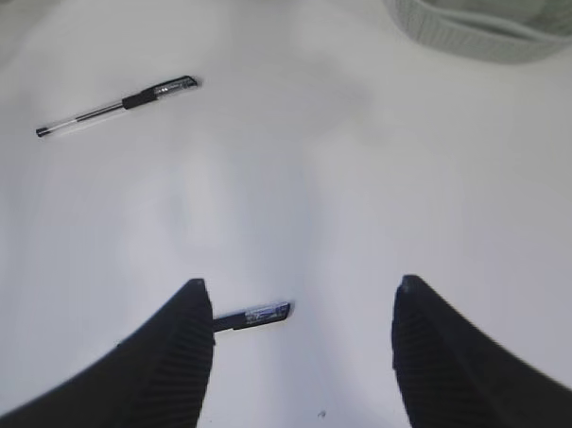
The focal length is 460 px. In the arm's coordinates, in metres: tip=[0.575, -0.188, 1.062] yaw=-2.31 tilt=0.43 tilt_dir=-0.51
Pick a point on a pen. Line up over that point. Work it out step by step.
Pen: at (168, 88)
Spot straight below the gripper: (328, 218)
Offset right in the picture: about -0.142 m
Offset up in the picture: about 0.116 m
Picture right, in the arm's axes = (cos(yaw), sin(yaw)) = (cos(-2.31), sin(-2.31)) = (-0.674, -0.739)
Picture up, in the arm's axes = (-sin(yaw), cos(yaw)) = (0.739, -0.674)
Move = offset right * picture right + offset up * picture up = -0.142 * (-0.674, -0.739) + 0.116 * (0.739, -0.674) = (0.181, 0.027) m
Target = tip + move = (0.575, -0.188) + (0.181, 0.027) = (0.756, -0.161) m
Distance to move = sqrt(0.181^2 + 0.027^2) = 0.183 m
Lined up before moving (within 0.02 m)? 0.183 >= 0.02, so no
